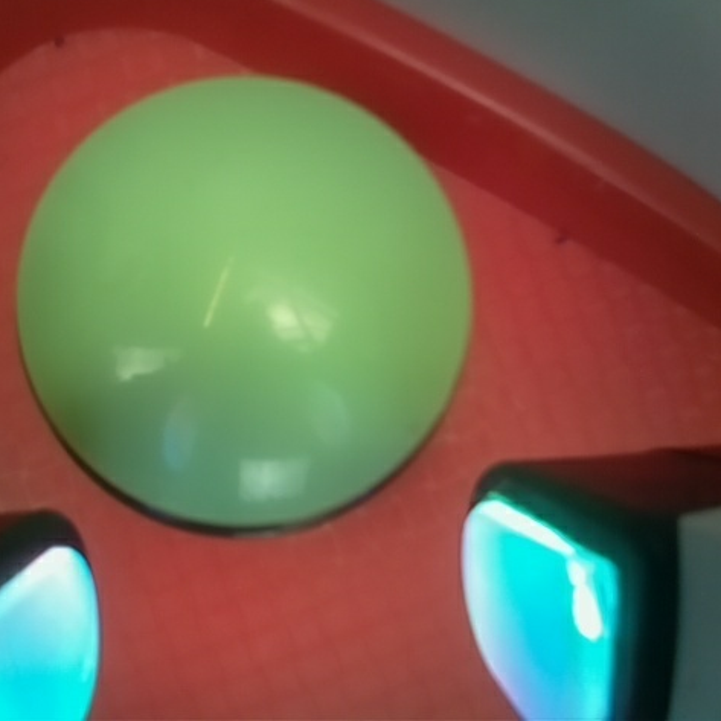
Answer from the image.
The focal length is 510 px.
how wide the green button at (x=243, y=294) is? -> 2.7 inches
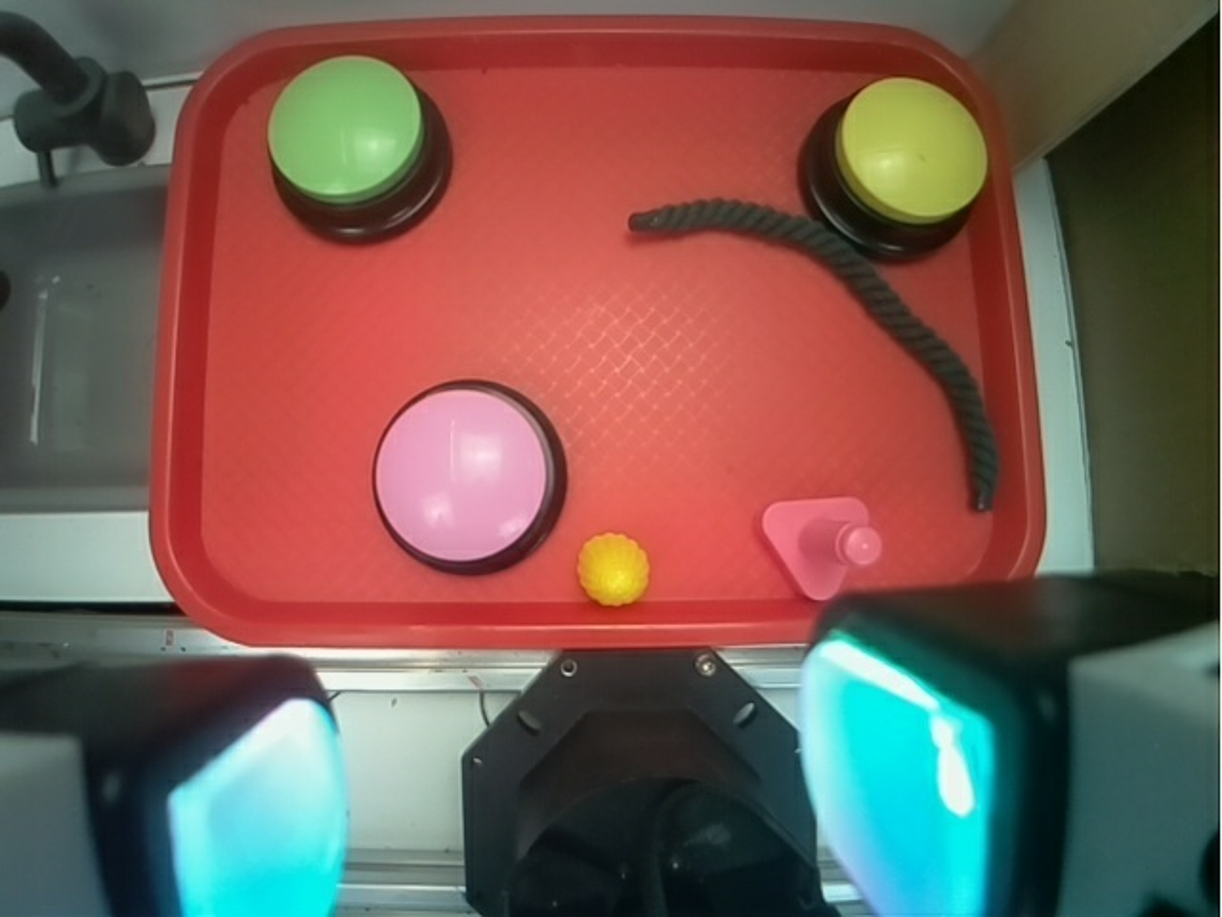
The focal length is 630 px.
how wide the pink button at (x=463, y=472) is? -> 3.1 inches
